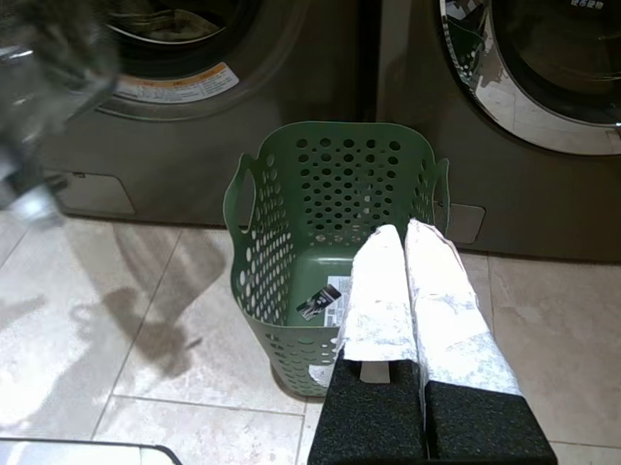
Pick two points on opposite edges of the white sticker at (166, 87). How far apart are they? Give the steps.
Actual span ≈ 20.2 cm
Endpoints: (118, 94), (237, 78)
Apparent span = √((237 − 118)² + (94 − 78)²) = 120 px
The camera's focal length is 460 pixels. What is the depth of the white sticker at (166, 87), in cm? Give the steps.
Depth = focal length × actual span / apparent span = 460 × 20.2 / 120 = 77.4 cm
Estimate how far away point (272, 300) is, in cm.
76.7
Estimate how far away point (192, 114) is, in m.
0.778
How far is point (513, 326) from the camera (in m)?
0.905
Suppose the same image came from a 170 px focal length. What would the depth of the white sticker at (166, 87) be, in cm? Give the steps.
Depth = focal length × actual span / apparent span = 170 × 20.2 / 120 = 28.6 cm
